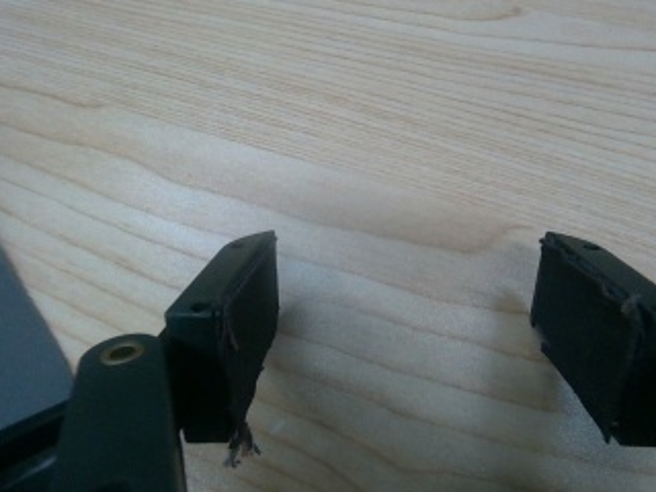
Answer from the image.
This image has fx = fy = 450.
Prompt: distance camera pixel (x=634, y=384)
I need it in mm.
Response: 62 millimeters

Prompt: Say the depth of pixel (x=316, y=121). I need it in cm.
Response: 14.1 centimeters

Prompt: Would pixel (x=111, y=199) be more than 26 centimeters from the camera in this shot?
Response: nope

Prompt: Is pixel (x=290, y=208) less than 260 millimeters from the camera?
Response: yep

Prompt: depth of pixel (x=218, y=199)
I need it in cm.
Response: 12.9 centimeters

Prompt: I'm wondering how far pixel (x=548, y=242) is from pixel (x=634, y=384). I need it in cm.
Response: 3.1 centimeters

